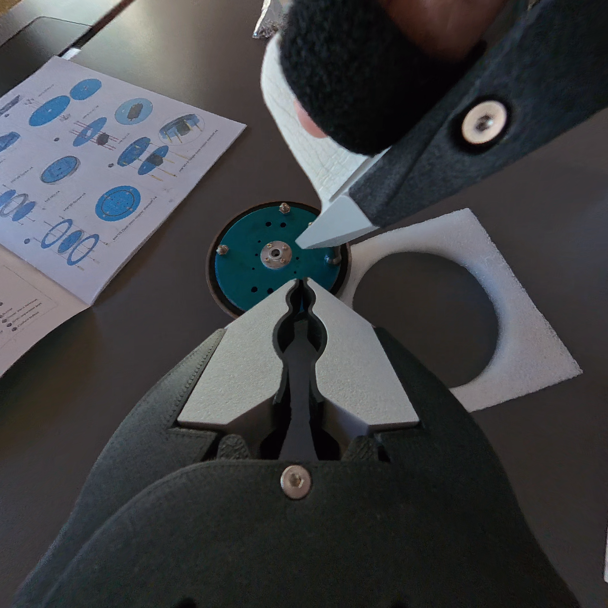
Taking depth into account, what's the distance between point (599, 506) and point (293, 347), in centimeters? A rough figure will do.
18 centimeters

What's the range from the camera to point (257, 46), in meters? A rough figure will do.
0.29 meters

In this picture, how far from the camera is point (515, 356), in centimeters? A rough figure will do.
14 centimeters

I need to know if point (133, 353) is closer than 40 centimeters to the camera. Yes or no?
Yes

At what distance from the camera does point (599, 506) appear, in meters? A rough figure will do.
0.13 meters

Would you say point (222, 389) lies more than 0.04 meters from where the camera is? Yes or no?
Yes

